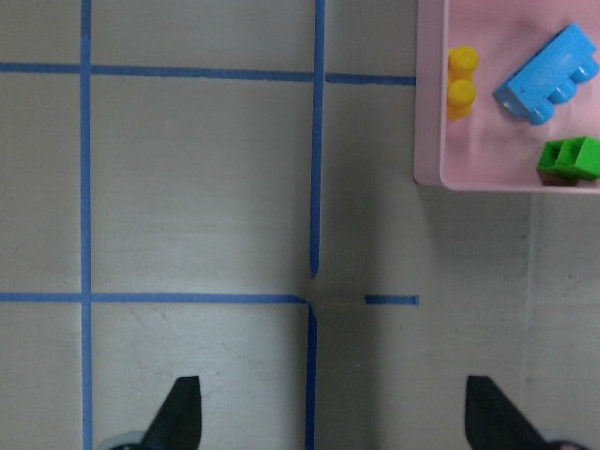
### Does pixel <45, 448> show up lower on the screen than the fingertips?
yes

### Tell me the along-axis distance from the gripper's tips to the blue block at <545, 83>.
29.1 cm

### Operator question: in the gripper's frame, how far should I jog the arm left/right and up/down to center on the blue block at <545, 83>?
right 22.5 cm and up 16.7 cm

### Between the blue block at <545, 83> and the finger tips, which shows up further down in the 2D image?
the finger tips

